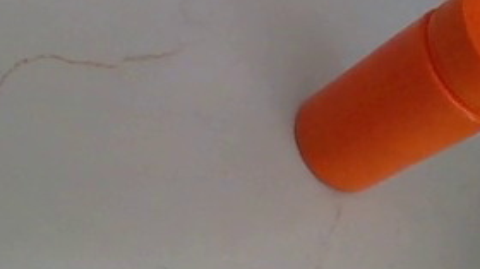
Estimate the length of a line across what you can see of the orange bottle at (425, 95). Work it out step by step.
Real size ~ 4.8 cm
Opposite edges: (389, 41), (456, 141)
Size in pixels = sqrt((456 - 389)**2 + (141 - 41)**2) = 120 px
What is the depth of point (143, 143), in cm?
28.1
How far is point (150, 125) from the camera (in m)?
0.29
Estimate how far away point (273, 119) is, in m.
0.32
